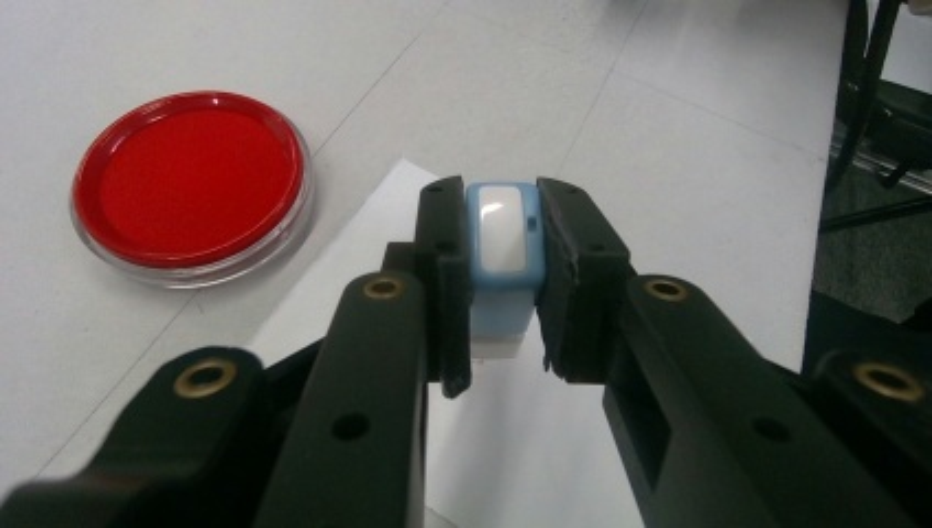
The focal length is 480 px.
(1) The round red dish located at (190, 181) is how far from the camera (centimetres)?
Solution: approximately 16.8 cm
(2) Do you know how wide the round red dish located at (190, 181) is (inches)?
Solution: approximately 3.0 in
